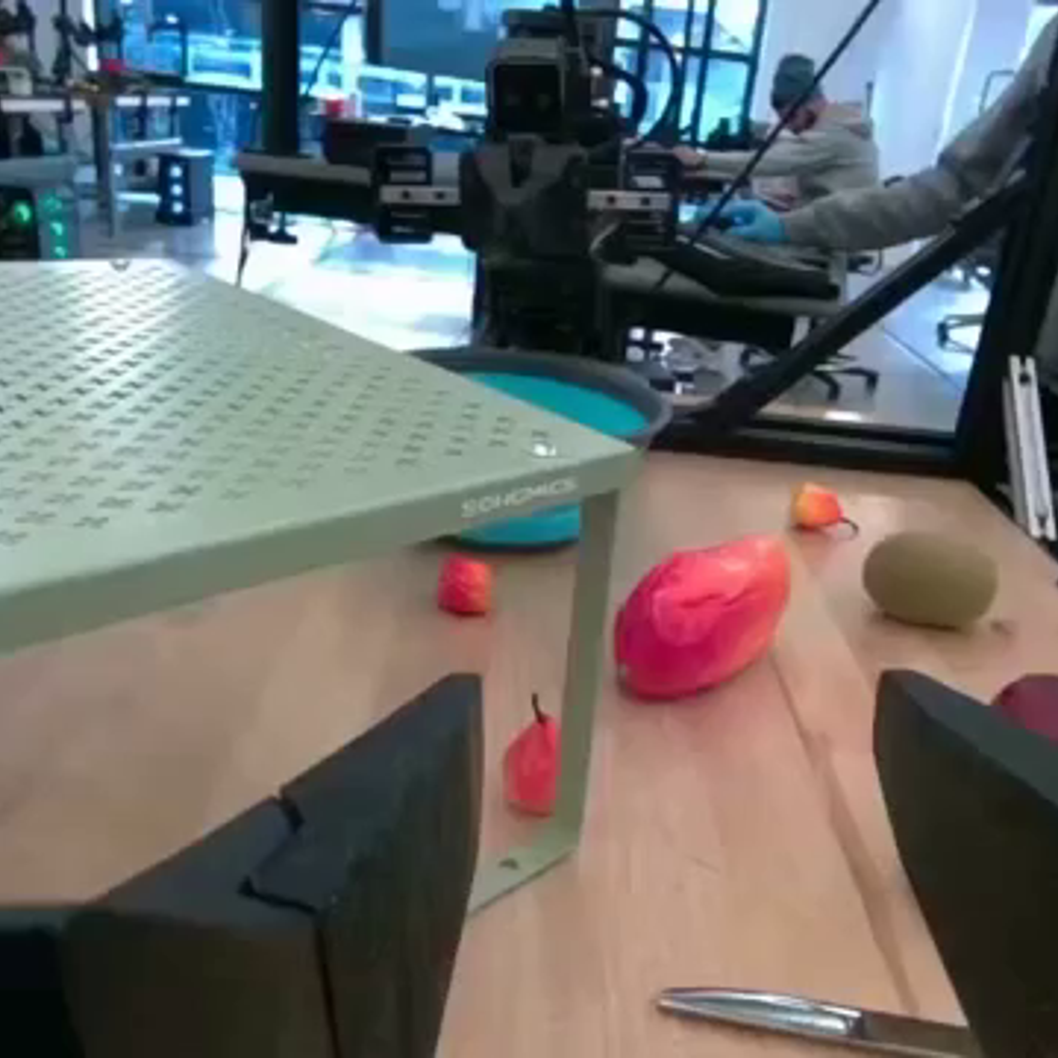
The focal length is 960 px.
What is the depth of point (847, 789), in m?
0.39
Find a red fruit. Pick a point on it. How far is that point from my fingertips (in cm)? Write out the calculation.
Where the fingertips would meet: pixel (674, 705), depth ~ 11.0 cm
Red fruit: pixel (700, 615), depth ~ 42.3 cm
Forward = object depth - fingertip depth = 42.3 - 11.0 = 31.3 cm
Right of the fingertips ~ 4.1 cm
Down from the fingertips ~ 1.5 cm
Distance = sqrt(forward**2 + right**2 + down**2) = sqrt(31.3**2 + 4.1**2 + 1.5**2) = 31.6 cm
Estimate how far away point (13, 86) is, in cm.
442.1
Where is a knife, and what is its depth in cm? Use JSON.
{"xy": [786, 1015], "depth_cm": 28.1}
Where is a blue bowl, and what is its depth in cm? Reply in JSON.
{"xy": [595, 395], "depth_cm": 69.9}
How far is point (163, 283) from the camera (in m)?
0.43
